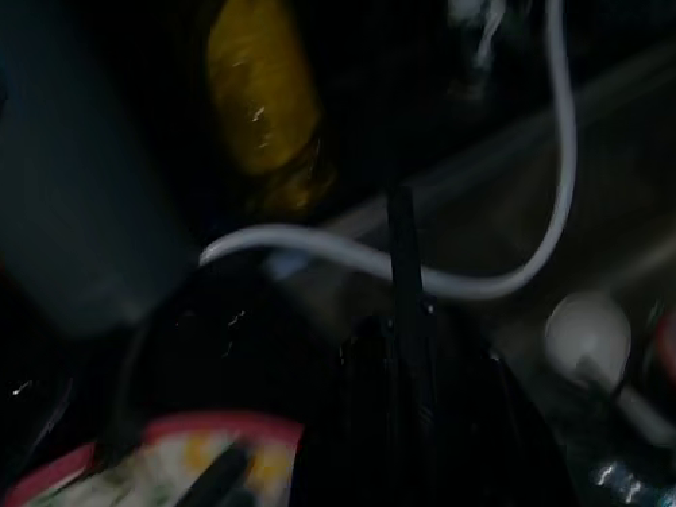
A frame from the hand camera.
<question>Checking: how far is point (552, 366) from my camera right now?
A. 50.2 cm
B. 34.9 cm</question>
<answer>A.</answer>
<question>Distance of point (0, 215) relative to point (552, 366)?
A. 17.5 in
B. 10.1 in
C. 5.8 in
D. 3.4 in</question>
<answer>A.</answer>
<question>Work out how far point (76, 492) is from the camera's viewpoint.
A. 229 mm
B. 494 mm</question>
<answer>A.</answer>
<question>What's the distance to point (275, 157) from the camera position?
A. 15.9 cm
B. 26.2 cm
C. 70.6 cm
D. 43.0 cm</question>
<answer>D.</answer>
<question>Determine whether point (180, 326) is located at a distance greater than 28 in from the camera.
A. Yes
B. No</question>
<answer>B.</answer>
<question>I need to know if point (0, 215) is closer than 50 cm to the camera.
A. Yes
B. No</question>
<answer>A.</answer>
